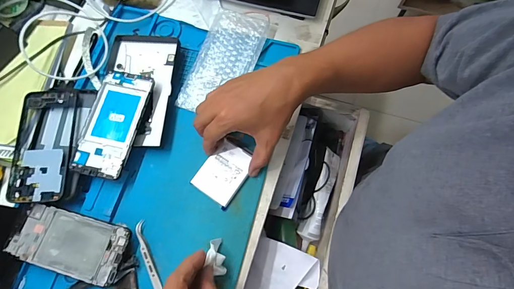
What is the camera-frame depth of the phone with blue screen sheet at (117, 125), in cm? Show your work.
Edge pixels: (132, 74), (93, 176)
True size parallel to the image plane ≈ 15.3 cm
Apparent size = sqrt((132 - 93)^2 + (176 - 74)^2) = 109 px
Focal length ≈ 300 px
Depth = focal length * true size / apparent size = 300 * 15.3 / 109 = 42.1 cm
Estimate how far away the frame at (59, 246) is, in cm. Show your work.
Edge pixels: (18, 220), (123, 256)
True size parallel to the image plane ≈ 14.3 cm
Apparent size = sqrt((123 - 18)^2 + (256 - 220)^2) = 111 px
Depth = focal length * true size / apparent size = 300 * 14.3 / 111 = 38.6 cm
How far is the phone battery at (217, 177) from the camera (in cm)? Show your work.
Edge pixels: (242, 148), (207, 196)
True size parallel to the image plane ≈ 8.3 cm
Apparent size = sqrt((242 - 207)^2 + (196 - 148)^2) = 59 px
Depth = focal length * true size / apparent size = 300 * 8.3 / 59 = 42.2 cm
